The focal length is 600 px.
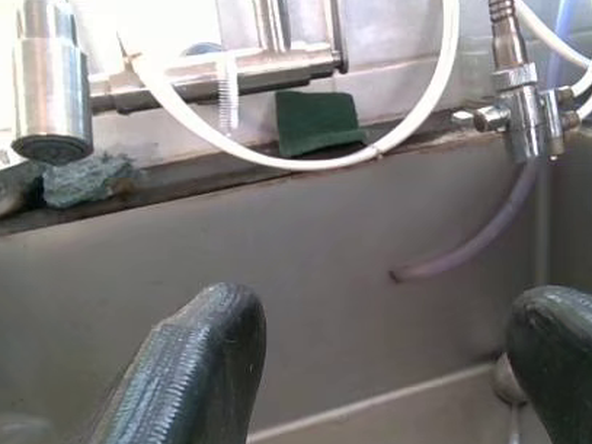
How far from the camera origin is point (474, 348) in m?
0.49

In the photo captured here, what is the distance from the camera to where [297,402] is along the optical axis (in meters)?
0.47

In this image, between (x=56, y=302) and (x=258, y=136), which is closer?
(x=56, y=302)

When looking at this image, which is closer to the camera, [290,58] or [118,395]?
[118,395]

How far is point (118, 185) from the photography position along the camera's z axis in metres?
0.41

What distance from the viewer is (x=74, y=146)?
0.620ft

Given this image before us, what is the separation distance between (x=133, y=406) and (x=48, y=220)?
36.0cm

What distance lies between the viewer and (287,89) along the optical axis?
427mm

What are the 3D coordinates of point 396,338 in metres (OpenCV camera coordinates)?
(0.083, 0.096, 0.473)

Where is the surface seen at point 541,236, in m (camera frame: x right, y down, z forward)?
(0.203, 0.011, 0.467)

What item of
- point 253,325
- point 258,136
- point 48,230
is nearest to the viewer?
point 253,325

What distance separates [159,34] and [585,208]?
332mm

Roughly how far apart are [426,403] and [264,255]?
19.4 centimetres

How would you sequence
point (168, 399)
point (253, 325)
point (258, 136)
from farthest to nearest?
point (258, 136) > point (253, 325) > point (168, 399)

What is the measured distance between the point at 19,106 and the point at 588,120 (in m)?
0.36

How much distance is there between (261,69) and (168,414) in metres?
0.36

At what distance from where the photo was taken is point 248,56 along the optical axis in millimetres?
404

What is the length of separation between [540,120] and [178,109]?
0.721 feet

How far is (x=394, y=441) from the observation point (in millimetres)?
451

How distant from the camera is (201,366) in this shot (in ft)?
0.23

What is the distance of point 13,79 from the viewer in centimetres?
18.8

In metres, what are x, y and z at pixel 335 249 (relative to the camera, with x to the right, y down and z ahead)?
(0.029, 0.020, 0.438)

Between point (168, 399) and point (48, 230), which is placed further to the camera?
point (48, 230)
